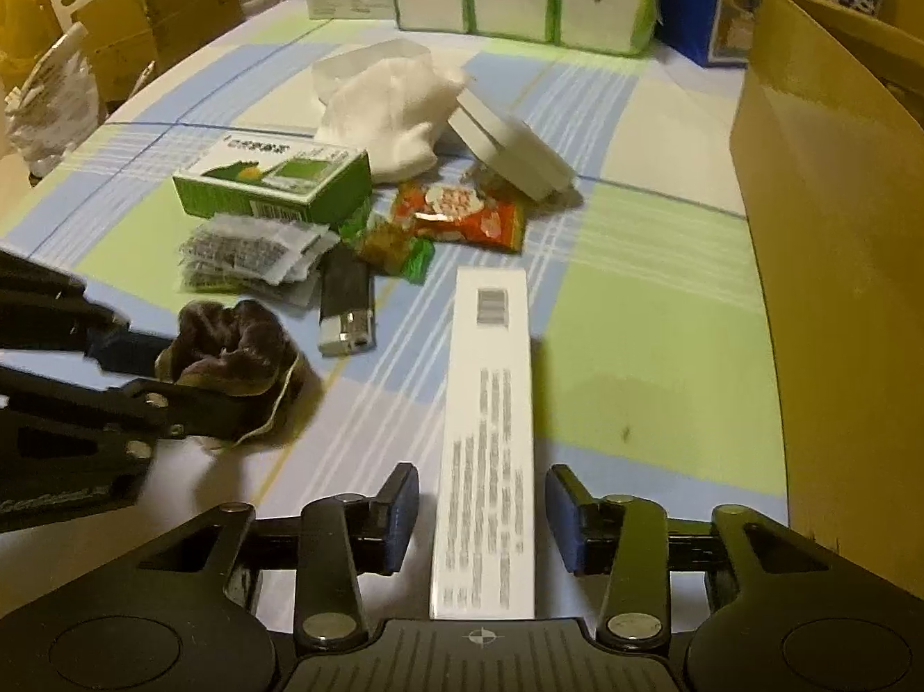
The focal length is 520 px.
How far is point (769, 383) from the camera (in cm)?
20.5
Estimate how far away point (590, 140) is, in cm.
32.2
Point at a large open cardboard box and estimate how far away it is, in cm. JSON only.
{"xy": [865, 288], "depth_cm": 13.2}
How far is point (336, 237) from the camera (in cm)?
24.2
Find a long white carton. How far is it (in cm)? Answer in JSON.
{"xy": [487, 427], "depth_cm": 13.7}
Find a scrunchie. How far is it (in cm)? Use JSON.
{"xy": [233, 337], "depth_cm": 18.2}
